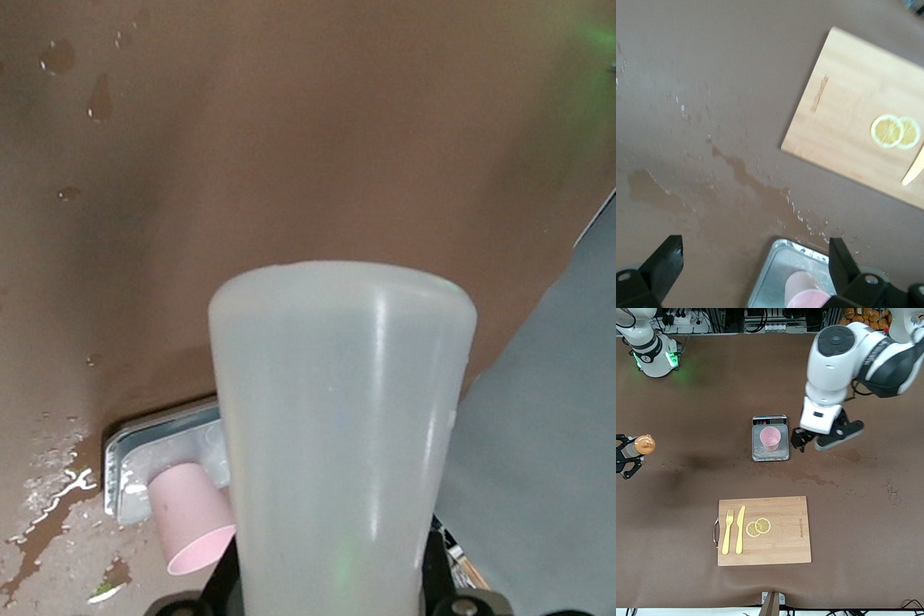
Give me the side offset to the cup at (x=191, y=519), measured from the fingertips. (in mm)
149 left
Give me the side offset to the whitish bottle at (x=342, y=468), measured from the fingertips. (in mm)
3 right
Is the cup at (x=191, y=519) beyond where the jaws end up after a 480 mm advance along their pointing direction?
no
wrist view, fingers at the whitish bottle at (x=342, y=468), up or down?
up
